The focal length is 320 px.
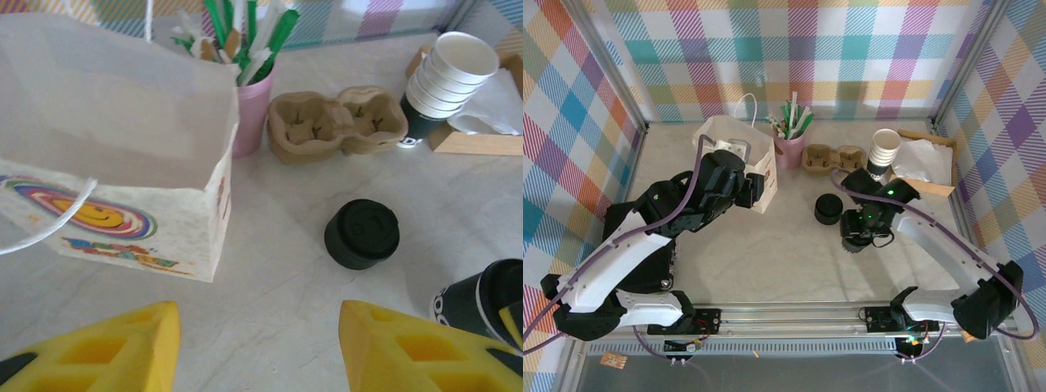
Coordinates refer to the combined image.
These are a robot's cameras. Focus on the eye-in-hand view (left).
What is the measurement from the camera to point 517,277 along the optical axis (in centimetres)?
29.8

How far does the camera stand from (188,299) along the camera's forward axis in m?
0.419

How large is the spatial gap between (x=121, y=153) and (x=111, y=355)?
0.367 m

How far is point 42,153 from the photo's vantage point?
355mm

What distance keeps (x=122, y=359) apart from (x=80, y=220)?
0.267m

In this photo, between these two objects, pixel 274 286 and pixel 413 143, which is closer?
pixel 274 286

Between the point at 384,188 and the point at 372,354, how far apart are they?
50.1 cm

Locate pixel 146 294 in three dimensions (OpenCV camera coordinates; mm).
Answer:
(-144, 127, 416)

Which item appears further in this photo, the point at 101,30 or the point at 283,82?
the point at 283,82

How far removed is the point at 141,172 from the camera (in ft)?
1.419

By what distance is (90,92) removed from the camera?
0.318m

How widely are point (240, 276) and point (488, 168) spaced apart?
487 mm

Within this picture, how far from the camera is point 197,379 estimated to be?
37.9 centimetres

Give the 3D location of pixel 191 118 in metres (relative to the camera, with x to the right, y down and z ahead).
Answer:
(-0.065, -0.078, 0.319)

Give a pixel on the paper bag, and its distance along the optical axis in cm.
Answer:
(123, 155), 40.3 cm

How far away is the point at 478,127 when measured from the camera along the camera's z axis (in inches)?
20.54

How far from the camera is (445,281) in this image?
46.7cm

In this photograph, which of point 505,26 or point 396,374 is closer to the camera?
point 396,374
